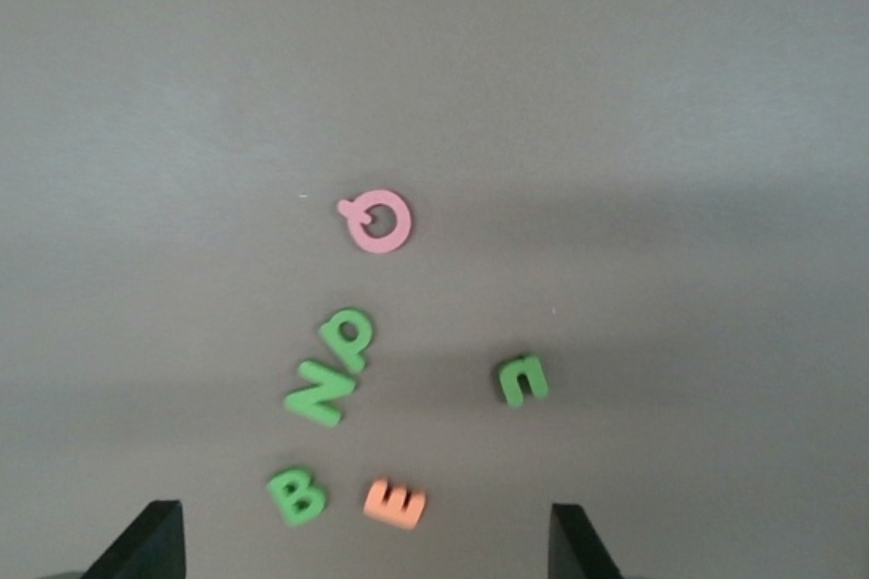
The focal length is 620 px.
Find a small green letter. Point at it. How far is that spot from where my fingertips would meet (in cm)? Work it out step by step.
Where the fingertips would meet: pixel (366, 538), depth ≈ 16.4 cm
Small green letter: pixel (298, 498), depth ≈ 35.4 cm
Ahead = object depth - fingertip depth = 35.4 - 16.4 = 19.0 cm
Right of the fingertips ≈ -5.1 cm
Down from the fingertips ≈ 4.9 cm
Total distance = sqrt(ahead^2 + right^2 + down^2) = sqrt(19.0^2 + (-5.1)^2 + 4.9^2) = 20.3 cm
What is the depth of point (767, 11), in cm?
30.9
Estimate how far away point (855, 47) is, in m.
0.312
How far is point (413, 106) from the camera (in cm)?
31.8
